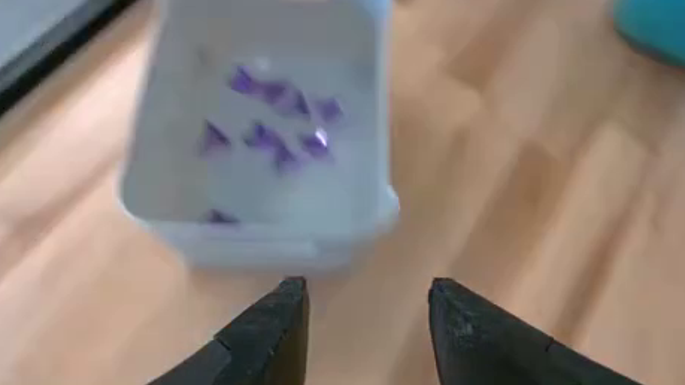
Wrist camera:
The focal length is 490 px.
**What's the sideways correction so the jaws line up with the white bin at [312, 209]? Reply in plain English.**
The off-center distance of the white bin from the gripper centerline is 2.3cm to the left.

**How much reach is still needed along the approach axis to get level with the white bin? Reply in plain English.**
Counting only the direction the gripper points, the white bin is ahead of the jaw tips by 21.1cm.

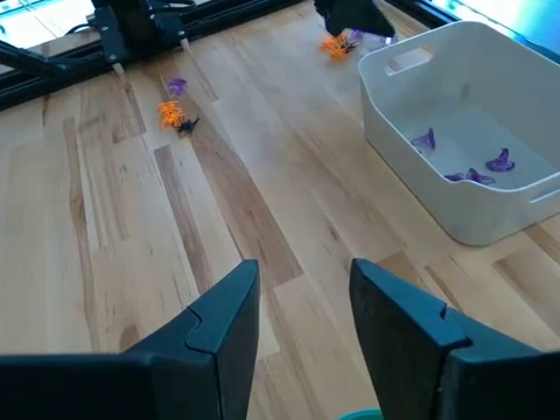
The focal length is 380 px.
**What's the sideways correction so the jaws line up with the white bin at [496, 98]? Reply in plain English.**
The off-center distance of the white bin from the gripper centerline is 21.1cm to the right.

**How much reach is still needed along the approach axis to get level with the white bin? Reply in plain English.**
Counting only the direction the gripper points, the white bin is ahead of the jaw tips by 29.6cm.

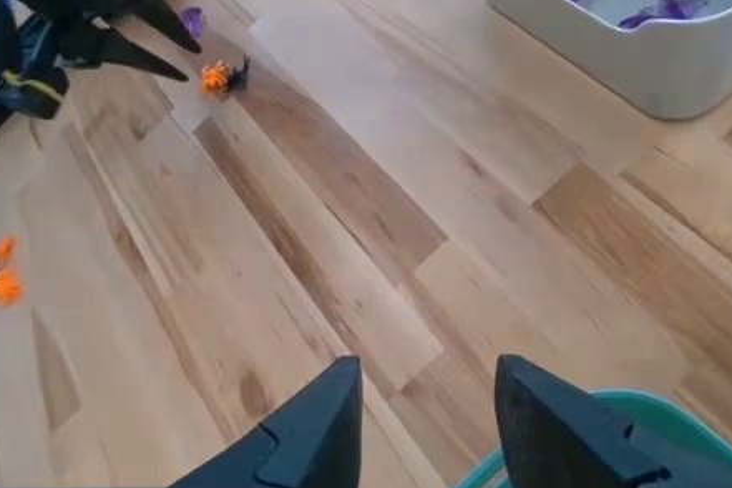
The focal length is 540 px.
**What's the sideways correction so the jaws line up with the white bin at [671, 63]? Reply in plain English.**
The off-center distance of the white bin from the gripper centerline is 11.9cm to the right.

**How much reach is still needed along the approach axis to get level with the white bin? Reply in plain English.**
Counting only the direction the gripper points, the white bin is ahead of the jaw tips by 16.8cm.

